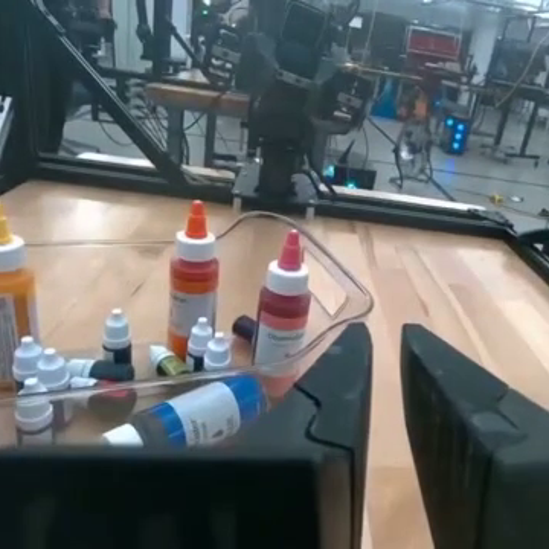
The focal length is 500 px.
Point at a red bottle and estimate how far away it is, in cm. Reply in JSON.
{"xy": [282, 299], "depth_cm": 32.9}
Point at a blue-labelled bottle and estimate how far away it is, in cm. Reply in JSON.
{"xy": [202, 417], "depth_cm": 28.4}
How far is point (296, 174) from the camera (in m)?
0.73
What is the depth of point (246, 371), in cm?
32.5
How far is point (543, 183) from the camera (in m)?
4.65
